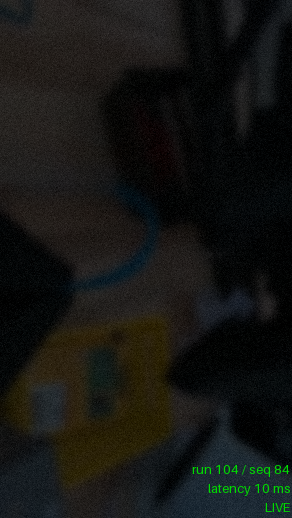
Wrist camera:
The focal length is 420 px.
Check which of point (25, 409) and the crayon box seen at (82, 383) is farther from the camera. Of the pair point (25, 409) and the crayon box seen at (82, 383), the one farther out is the crayon box seen at (82, 383).
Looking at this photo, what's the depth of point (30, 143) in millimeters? The distance between the lens and point (30, 143) is 363 millimeters.
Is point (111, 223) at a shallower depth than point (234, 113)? Yes.
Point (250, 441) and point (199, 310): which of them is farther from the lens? Between point (250, 441) and point (199, 310), the object deeper in the scene is point (199, 310).
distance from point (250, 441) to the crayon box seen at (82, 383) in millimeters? The direct distance between point (250, 441) and the crayon box seen at (82, 383) works out to 203 millimeters.
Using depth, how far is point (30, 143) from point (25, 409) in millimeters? distance from point (30, 143) to point (25, 409) is roughly 220 millimeters
